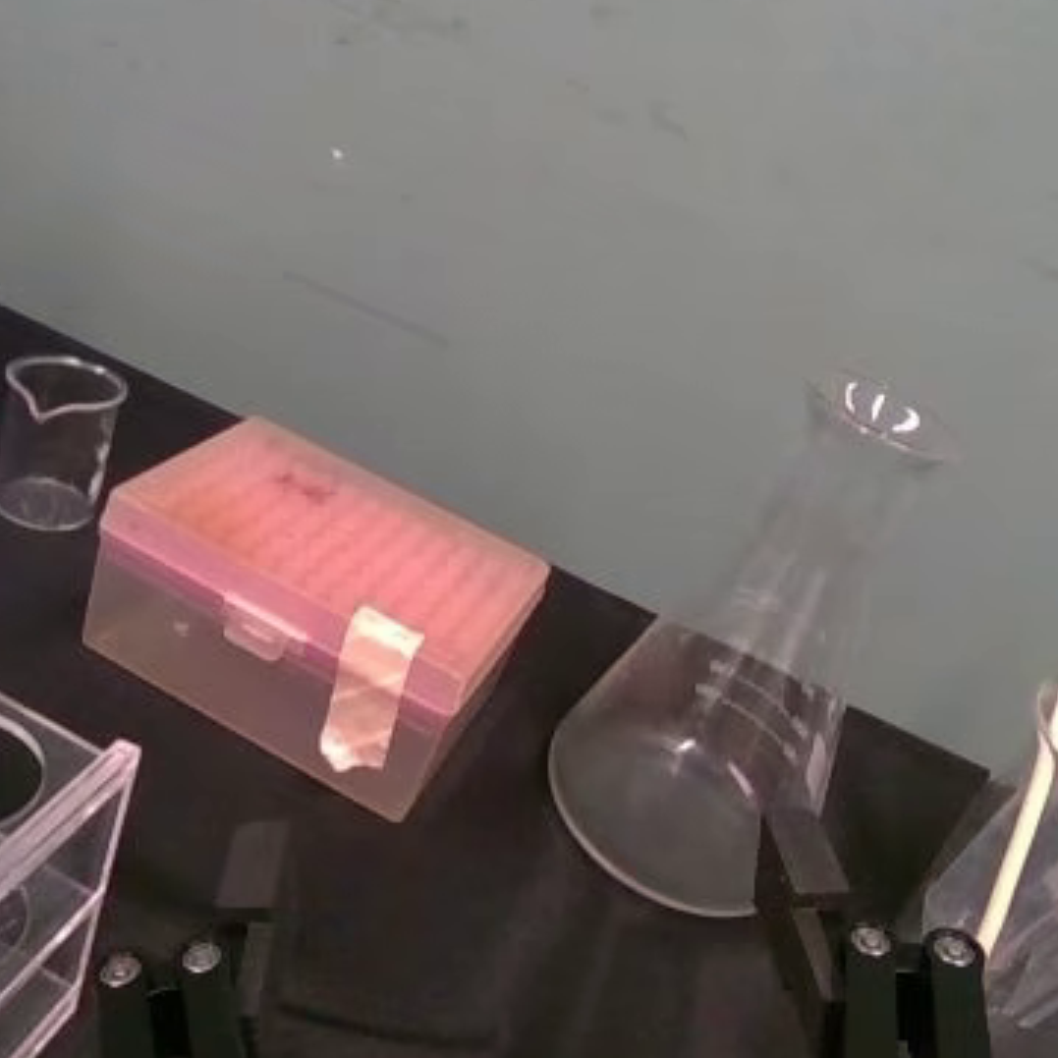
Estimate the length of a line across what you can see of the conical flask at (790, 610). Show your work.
True size: about 15.6 cm
Endpoints: (617, 878), (920, 410)
Size in the image = sqrt((920 - 617)^2 + (878 - 410)^2) = 558 px
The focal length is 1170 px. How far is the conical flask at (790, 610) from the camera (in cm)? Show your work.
Depth = focal length * true size / size in the image = 1170 * 15.6 / 558 = 32.7 cm
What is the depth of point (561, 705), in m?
0.401
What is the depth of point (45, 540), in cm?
39.0
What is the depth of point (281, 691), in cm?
32.5
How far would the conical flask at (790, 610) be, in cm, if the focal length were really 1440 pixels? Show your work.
Depth = focal length * true size / size in the image = 1440 * 15.6 / 558 = 40.3 cm
